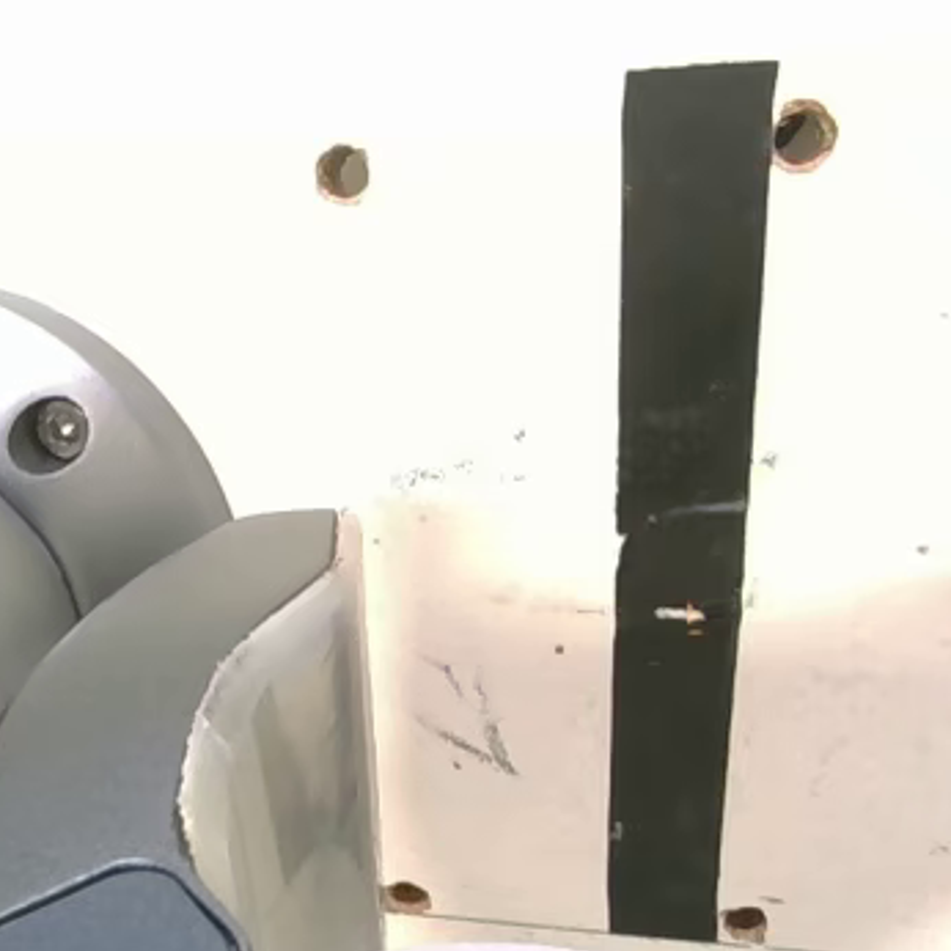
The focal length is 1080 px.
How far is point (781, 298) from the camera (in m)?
0.153
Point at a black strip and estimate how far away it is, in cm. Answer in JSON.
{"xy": [688, 487], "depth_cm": 16.8}
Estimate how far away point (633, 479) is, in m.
0.169
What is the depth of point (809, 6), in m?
0.138
